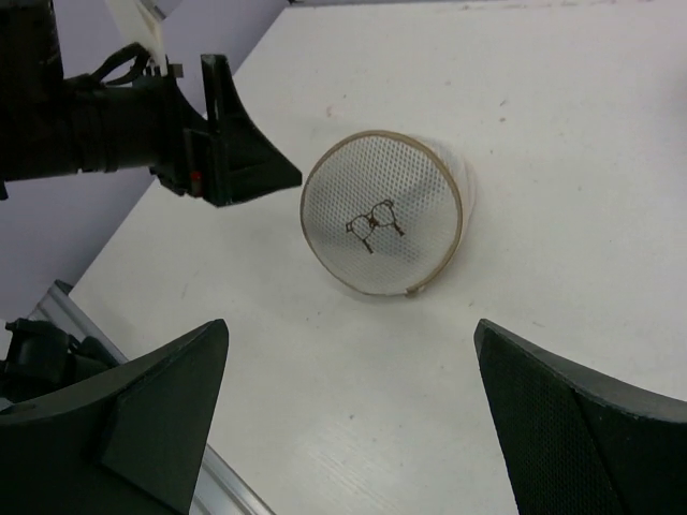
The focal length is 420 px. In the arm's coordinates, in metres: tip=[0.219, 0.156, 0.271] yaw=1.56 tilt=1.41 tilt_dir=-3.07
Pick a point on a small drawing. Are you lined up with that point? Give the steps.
Small drawing: pixel (380, 212)
Where the gripper would land, going straight down: (486, 421)
Gap right in the image: about -0.055 m
Gap up in the image: about 0.177 m
Image right, in the arm's axes = (cos(yaw), sin(yaw)) = (cos(1.56), sin(1.56)) = (0.011, 1.000)
Image up, in the arm's axes = (-sin(yaw), cos(yaw)) = (-1.000, 0.011)
Move = gap right * image right + gap up * image up = -0.055 * (0.011, 1.000) + 0.177 * (-1.000, 0.011) = (-0.178, -0.053) m
Goal = tip + move = (0.219, 0.156) + (-0.178, -0.053) = (0.041, 0.103) m
Distance to move = sqrt((-0.178)^2 + (-0.053)^2) = 0.186 m
Lined up (within 0.02 m)? 0.186 >= 0.02, so no
